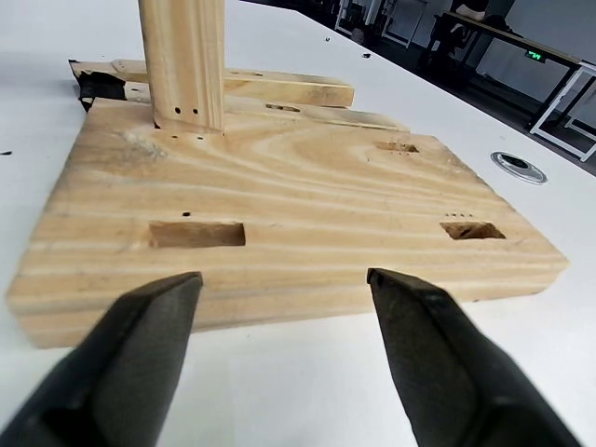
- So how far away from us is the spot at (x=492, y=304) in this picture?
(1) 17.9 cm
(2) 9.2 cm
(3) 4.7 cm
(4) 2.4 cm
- (1)
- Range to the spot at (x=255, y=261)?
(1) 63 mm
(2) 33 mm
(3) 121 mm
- (3)
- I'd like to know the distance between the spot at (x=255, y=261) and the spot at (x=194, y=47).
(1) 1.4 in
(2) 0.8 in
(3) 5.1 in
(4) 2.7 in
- (3)
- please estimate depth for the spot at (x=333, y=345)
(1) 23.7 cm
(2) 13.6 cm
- (2)
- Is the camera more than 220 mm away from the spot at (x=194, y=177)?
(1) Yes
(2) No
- (2)
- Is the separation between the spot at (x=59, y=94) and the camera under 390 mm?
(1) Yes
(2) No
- (1)
